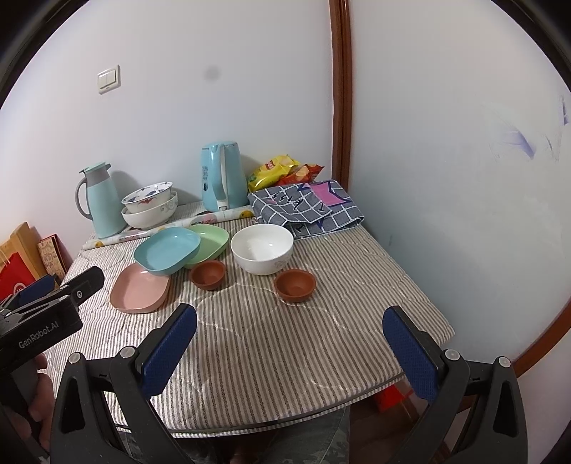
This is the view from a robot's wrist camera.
**Say how much deeper the spot at (164, 94) sits than the spot at (437, 155). I need it in m. Just the number.**
0.109

**Could you estimate how far the spot at (310, 239) is from the camera, in m? Just the number.**
0.528

**From this vantage point, how far off is the spot at (172, 188), in m? Just the number.**
0.678

**Give me the direct distance from the spot at (135, 277) to the spot at (172, 188). I need it in m. Just the number.**
0.391

**Find the distance between the spot at (381, 302) and the camera. I need it in m. Just the number.**
0.366

**Estimate the distance from the camera to the spot at (400, 285). I need it in m. Just the number.**
0.397

